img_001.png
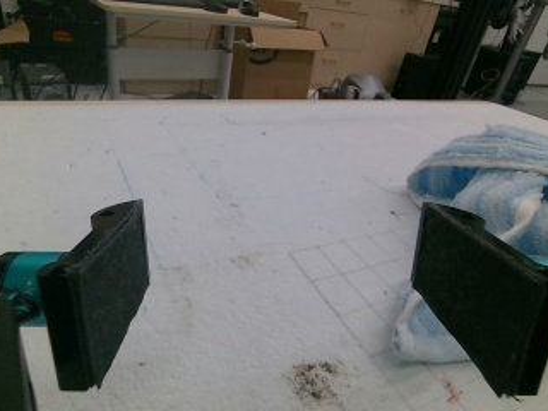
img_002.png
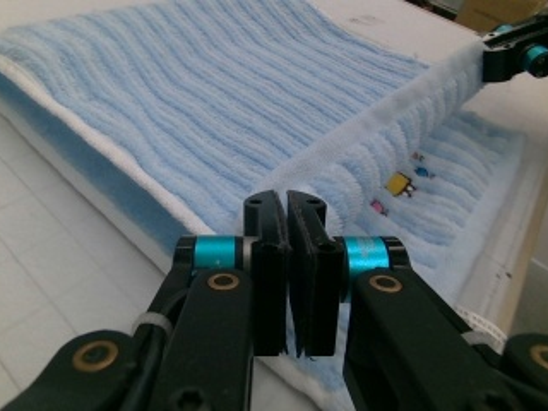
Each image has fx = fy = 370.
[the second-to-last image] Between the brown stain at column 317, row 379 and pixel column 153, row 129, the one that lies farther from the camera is pixel column 153, row 129.
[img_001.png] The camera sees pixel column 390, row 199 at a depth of twenty-nine centimetres.
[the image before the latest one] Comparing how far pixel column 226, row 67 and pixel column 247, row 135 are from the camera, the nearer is pixel column 247, row 135.
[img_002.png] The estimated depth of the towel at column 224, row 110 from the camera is twenty-one centimetres.
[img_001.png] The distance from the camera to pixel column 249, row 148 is thirty-three centimetres.
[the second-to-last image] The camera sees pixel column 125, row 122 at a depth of thirty-four centimetres.
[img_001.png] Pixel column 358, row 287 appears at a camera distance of twenty centimetres.
